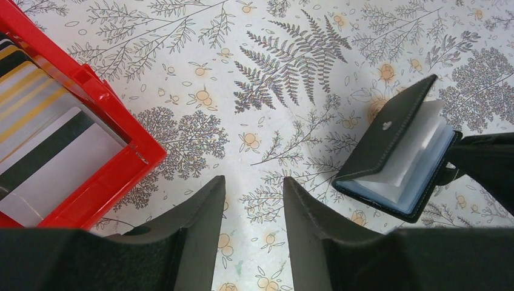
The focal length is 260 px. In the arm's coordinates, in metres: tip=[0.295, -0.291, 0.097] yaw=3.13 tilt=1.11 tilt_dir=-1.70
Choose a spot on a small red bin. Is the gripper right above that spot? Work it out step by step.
Small red bin: pixel (80, 210)
Going straight down, the gripper lands at: (232, 190)
Offset right in the image ≈ -0.106 m
Offset up in the image ≈ -0.017 m
Image right, in the arm's axes = (cos(yaw), sin(yaw)) = (cos(3.13), sin(3.13)) = (-1.000, 0.012)
Image up, in the arm's axes = (-sin(yaw), cos(yaw)) = (-0.012, -1.000)
Move = offset right * image right + offset up * image up = -0.106 * (-1.000, 0.012) + (-0.017) * (-0.012, -1.000) = (0.106, 0.016) m
Goal = tip + move = (0.295, -0.291) + (0.106, 0.016) = (0.401, -0.275) m
Length of the move = sqrt(0.106^2 + 0.016^2) = 0.107 m
Lined up (within 0.02 m)? 0.107 >= 0.02, so no
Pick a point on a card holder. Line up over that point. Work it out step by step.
Card holder: pixel (373, 153)
Going straight down, the gripper lands at: (232, 190)
Offset right in the image ≈ 0.103 m
Offset up in the image ≈ 0.027 m
Image right, in the arm's axes = (cos(yaw), sin(yaw)) = (cos(3.13), sin(3.13)) = (-1.000, 0.012)
Image up, in the arm's axes = (-sin(yaw), cos(yaw)) = (-0.012, -1.000)
Move = offset right * image right + offset up * image up = 0.103 * (-1.000, 0.012) + 0.027 * (-0.012, -1.000) = (-0.103, -0.026) m
Goal = tip + move = (0.295, -0.291) + (-0.103, -0.026) = (0.192, -0.317) m
Length of the move = sqrt((-0.103)^2 + (-0.026)^2) = 0.106 m
Lined up to begin with (within 0.02 m)? 0.106 >= 0.02, so no
